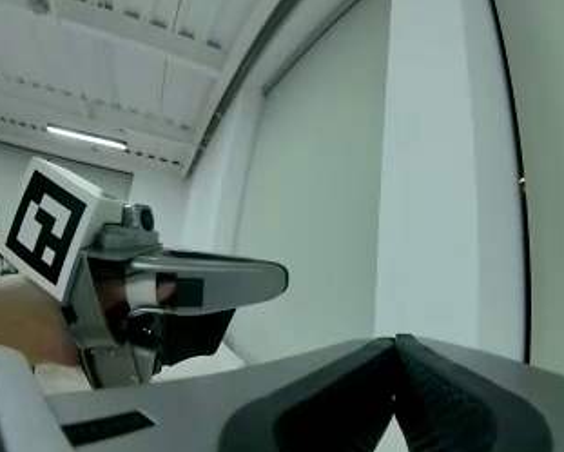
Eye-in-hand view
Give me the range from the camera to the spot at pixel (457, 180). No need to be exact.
That's 13 inches.

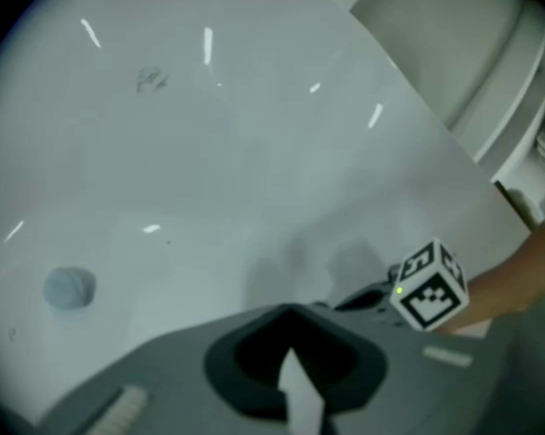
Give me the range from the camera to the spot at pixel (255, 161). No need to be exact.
That's 9 inches.

